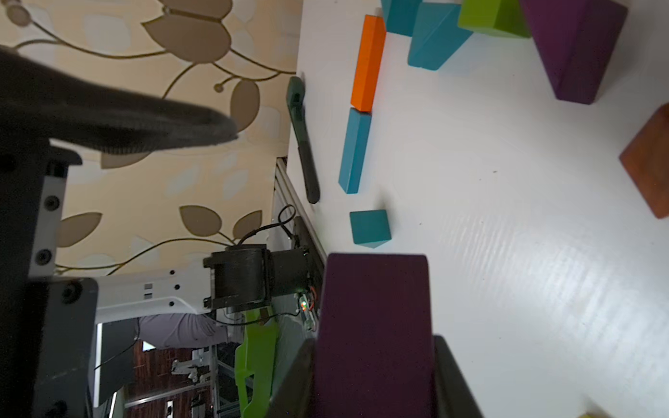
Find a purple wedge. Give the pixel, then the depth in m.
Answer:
(374,331), 0.087 m

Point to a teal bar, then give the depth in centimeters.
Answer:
[354, 152], 33.7 centimeters

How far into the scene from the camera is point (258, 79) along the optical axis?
67.3 centimetres

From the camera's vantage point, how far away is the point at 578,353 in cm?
15.5

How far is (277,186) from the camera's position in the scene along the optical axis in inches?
28.92

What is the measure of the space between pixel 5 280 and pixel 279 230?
0.542 metres

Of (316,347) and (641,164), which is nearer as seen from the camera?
(316,347)

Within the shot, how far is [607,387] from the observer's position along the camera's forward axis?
0.144 m

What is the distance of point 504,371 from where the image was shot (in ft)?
0.644

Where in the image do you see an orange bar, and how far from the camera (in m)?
(369, 62), 0.298 m

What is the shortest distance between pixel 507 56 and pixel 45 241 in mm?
239

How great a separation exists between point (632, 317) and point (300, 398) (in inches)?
5.73

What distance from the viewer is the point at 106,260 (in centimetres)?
78.3

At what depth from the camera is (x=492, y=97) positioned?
0.601ft

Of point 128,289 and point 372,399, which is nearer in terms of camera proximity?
point 372,399

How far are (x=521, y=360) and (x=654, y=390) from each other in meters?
0.063

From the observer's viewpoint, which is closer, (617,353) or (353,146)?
(617,353)

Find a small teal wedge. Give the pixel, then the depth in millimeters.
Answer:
(370, 227), 307 millimeters

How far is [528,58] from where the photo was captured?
0.160 m

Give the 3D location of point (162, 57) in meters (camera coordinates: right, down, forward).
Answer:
(-0.313, -0.263, 0.607)

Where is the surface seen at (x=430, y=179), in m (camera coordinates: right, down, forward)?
(0.075, -0.022, 0.242)

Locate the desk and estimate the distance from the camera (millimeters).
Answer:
[549,266], 163 millimeters
